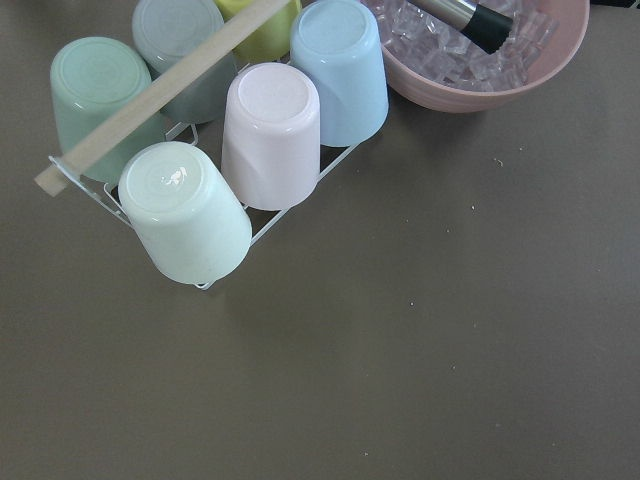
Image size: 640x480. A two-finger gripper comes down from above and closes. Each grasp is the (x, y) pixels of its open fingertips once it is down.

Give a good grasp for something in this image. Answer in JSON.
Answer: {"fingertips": [[119, 207], [242, 200]]}

